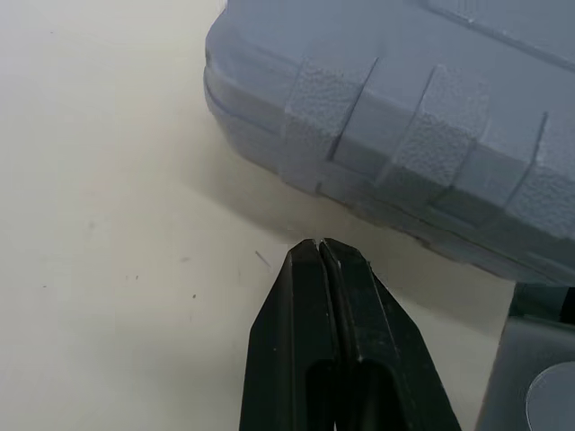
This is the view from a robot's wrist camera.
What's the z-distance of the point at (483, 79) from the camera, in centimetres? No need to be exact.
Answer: Maybe 6 centimetres.
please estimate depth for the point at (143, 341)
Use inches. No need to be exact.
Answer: I'd estimate 4 inches.
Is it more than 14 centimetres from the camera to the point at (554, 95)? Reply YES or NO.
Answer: NO
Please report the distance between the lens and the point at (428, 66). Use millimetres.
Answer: Around 63 millimetres.
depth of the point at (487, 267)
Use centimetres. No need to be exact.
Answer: 9 centimetres, roughly.
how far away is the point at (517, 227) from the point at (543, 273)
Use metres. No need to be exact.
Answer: ~0.02 metres
